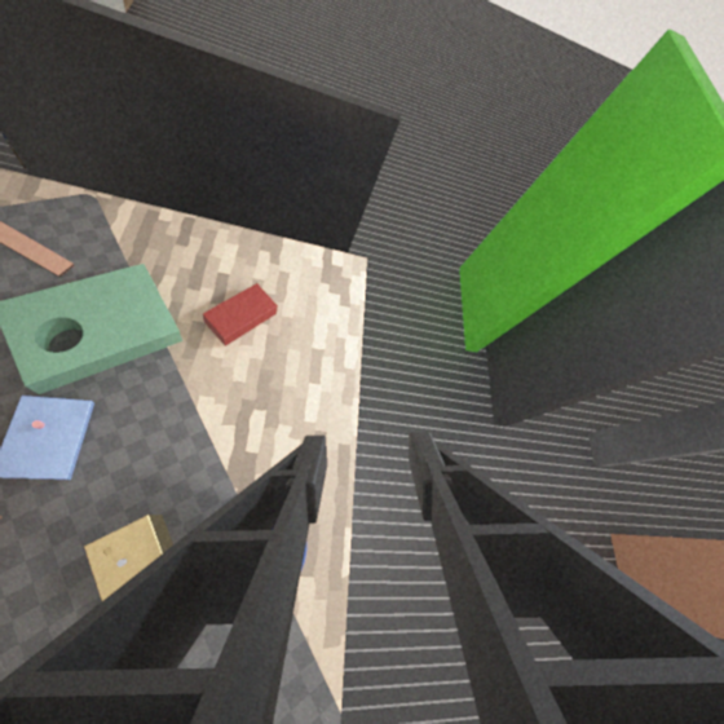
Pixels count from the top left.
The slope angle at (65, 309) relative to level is 0°.
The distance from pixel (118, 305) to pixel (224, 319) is 11 cm.
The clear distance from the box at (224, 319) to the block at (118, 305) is 3 cm.
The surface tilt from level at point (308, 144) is 90°.
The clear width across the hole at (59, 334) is 4 cm.
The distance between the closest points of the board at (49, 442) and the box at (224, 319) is 15 cm.
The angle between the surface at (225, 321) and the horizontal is 0°.
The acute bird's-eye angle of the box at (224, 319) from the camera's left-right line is 45°.
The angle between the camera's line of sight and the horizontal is 62°.
